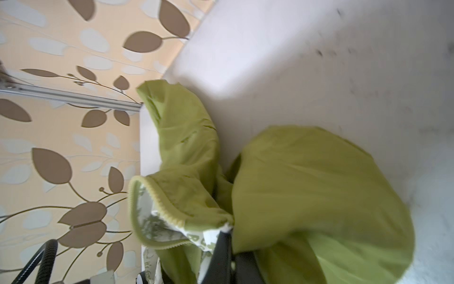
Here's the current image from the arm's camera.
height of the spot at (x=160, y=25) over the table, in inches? 2.3
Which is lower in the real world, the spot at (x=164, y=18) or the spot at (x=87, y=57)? spot at (x=164, y=18)
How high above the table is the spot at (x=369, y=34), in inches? 0.0
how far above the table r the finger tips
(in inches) 4.8
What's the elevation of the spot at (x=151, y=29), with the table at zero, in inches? 2.9
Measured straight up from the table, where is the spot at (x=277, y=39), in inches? 0.0
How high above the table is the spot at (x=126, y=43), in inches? 4.5
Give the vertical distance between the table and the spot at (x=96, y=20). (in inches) 7.1
